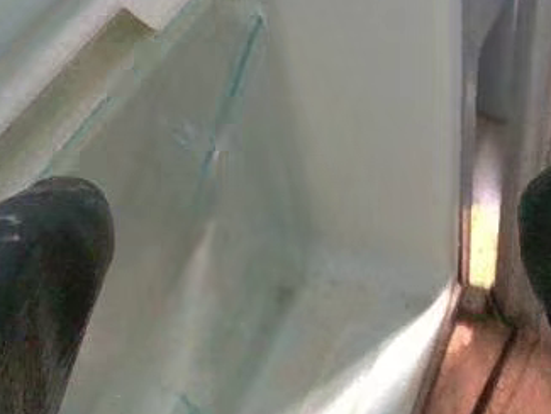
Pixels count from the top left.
**Question:** Need depth of point column 482, row 51 from the camera. [centimetres] Round it. Tell me briefly.
**Answer:** 26 cm.

**Question:** Guess how far point column 421, row 355 is from the lens. [centimetres] Round it. Tell me briefly.
**Answer:** 36 cm or so.

**Question:** Is point column 497, row 296 more remote from the camera than point column 470, row 123?
**Answer:** yes

